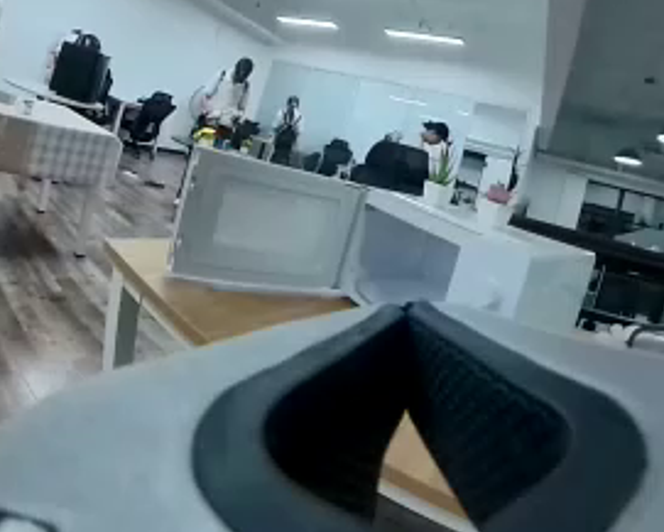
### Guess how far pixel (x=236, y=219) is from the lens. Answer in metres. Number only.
0.721

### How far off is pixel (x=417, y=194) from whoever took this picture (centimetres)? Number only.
179.4

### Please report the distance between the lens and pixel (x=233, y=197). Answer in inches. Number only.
27.6

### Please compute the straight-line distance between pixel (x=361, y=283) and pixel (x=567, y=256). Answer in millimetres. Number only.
434

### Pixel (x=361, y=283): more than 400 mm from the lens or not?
Yes

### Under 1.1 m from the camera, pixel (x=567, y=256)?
Yes

